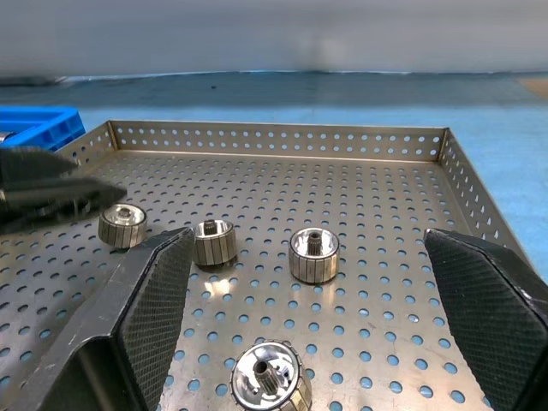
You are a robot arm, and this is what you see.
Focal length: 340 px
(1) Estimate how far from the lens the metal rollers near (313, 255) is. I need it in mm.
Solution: Looks like 226 mm.
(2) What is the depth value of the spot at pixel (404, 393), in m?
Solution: Looks like 0.165 m.
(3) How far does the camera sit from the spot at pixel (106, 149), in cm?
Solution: Looks like 42.1 cm.
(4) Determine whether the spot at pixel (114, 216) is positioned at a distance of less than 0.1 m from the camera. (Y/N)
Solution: N
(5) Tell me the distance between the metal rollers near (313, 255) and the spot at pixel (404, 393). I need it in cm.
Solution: 9.2 cm or so.
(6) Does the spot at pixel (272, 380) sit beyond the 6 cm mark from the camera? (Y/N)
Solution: Y
